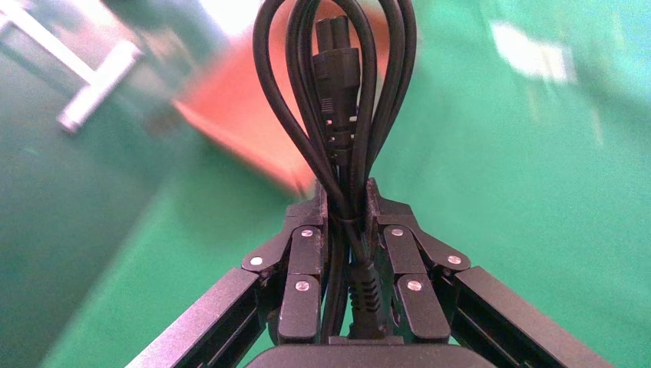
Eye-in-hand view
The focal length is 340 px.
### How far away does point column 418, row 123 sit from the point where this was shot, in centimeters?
38.6 centimeters

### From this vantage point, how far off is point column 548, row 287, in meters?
0.313 meters

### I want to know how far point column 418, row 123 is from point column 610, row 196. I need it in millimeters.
205 millimeters

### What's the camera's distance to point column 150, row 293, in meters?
0.367 meters

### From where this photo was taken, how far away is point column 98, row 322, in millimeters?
366 millimeters

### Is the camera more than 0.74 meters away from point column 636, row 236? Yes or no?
No

